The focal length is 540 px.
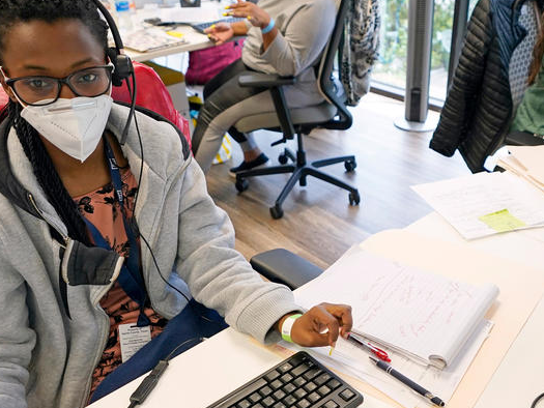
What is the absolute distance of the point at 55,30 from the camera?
870 millimetres

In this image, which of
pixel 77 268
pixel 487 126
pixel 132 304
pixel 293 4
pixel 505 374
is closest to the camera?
pixel 505 374

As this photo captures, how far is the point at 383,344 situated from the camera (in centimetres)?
81

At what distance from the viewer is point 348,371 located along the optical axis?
780mm

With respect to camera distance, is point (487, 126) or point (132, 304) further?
point (487, 126)

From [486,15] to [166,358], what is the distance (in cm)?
144

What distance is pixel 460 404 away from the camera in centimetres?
72

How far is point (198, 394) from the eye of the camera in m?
0.75

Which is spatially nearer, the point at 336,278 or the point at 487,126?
the point at 336,278

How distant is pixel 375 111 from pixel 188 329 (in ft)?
9.39

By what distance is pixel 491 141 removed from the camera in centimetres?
192

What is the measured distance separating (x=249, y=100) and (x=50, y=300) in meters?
1.66

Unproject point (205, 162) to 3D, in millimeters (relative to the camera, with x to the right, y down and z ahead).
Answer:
(-314, -190, 2559)

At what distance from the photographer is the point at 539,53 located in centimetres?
180

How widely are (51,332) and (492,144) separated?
1.58 m

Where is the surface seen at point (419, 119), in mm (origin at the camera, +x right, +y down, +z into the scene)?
(883, -498, 3386)

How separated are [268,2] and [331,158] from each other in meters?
0.80

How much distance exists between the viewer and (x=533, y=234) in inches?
43.3

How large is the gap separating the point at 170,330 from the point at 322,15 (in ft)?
5.62

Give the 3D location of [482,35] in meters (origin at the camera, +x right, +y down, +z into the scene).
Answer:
(0.65, -0.51, 1.77)

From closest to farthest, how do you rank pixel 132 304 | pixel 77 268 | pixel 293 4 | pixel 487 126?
pixel 77 268 < pixel 132 304 < pixel 487 126 < pixel 293 4

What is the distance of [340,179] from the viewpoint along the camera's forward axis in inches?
109

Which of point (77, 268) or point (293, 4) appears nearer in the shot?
point (77, 268)
